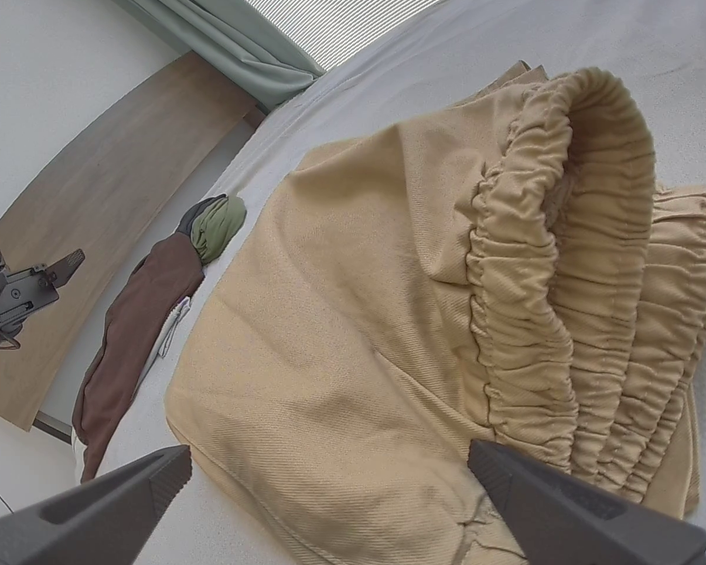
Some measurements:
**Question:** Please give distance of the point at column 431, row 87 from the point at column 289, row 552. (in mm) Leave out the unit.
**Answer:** 366

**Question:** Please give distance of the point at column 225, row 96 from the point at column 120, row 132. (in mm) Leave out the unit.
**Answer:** 491

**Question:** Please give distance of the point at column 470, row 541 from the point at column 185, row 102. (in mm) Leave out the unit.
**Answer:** 1384

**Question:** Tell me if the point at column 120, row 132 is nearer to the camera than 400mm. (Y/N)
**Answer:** N

